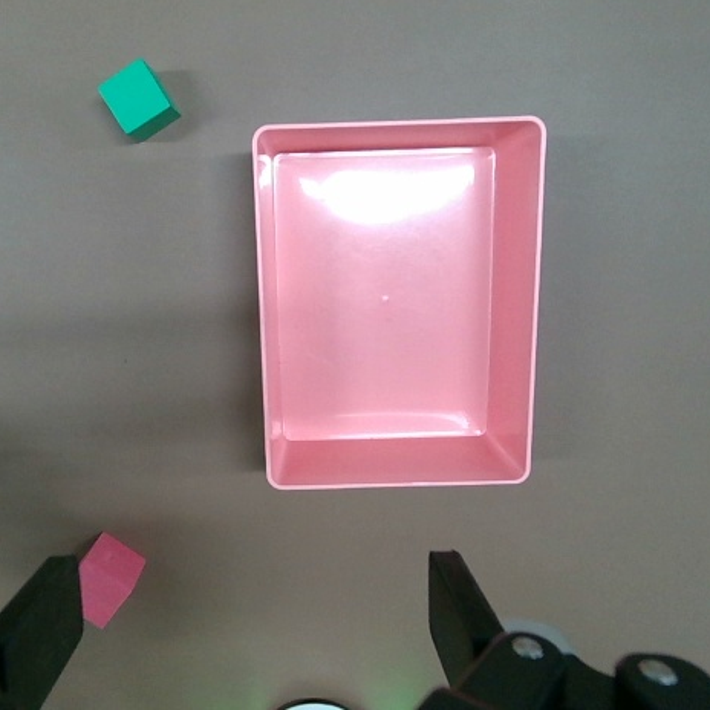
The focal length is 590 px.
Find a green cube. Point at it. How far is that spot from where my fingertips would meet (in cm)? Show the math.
Where the fingertips would meet: at (255, 560), depth ≈ 16.4 cm
Green cube: at (132, 94), depth ≈ 52.6 cm
Forward = object depth − fingertip depth = 52.6 − 16.4 = 36.2 cm
Right of the fingertips ≈ -13.3 cm
Down from the fingertips ≈ -28.4 cm
Total distance = √(forward² + right² + down²) = √(36.2² + (-13.3)² + (-28.4)²) = 47.9 cm
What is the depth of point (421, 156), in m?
0.58
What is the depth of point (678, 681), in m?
0.09
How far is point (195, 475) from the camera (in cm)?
65.6
